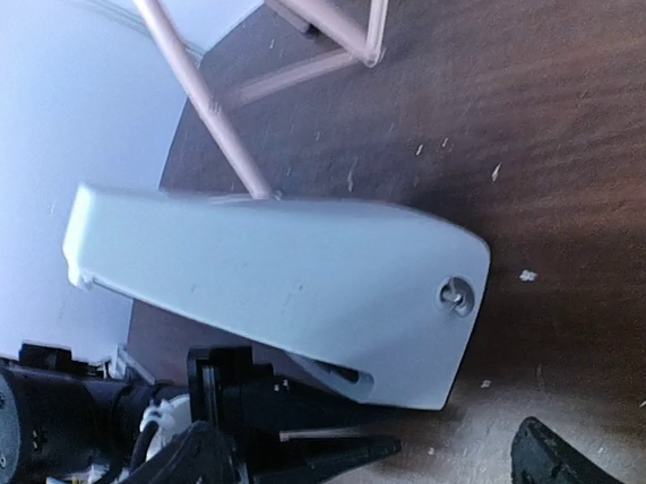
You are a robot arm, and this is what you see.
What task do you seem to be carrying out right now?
Possibly reaching for or handling an object

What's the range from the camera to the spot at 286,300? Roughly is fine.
14 centimetres.

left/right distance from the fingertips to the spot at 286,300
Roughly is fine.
Left: 3 centimetres.

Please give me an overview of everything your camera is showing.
A pale, wedge-shaped object with a round recess near one end and a slot along its edge is in the middle of the view, close to black gripper fingers at the lower left. Behind it is a pinkish frame of thin bars, and a dark brown wood-like surface with small pale flecks fills much of the background. A pale bluish-white area is at the upper left, and another dark part shows at the bottom right.

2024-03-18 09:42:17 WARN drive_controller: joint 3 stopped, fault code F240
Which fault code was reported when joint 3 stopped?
F240

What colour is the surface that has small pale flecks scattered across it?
Dark brown

